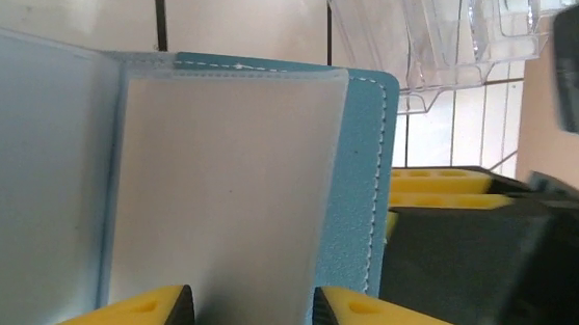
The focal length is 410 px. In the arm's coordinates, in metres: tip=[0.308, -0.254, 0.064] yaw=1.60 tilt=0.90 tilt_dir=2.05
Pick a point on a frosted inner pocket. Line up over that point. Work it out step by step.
Frosted inner pocket: pixel (230, 185)
Spot straight below the gripper: (253, 304)
Error right in the picture ~ -0.005 m
Error up in the picture ~ 0.028 m
Picture right, in the arm's axes = (cos(yaw), sin(yaw)) = (cos(1.60), sin(1.60)) = (-0.029, 1.000)
Picture up, in the arm's axes = (-sin(yaw), cos(yaw)) = (-1.000, -0.029)
Move = error right * picture right + error up * picture up = -0.005 * (-0.029, 1.000) + 0.028 * (-1.000, -0.029) = (-0.028, -0.006) m
Goal = tip + move = (0.308, -0.254) + (-0.028, -0.006) = (0.280, -0.260) m
Distance to move = sqrt((-0.028)**2 + (-0.006)**2) = 0.029 m
Lined up to begin with (within 0.02 m)? 0.029 >= 0.02, so no
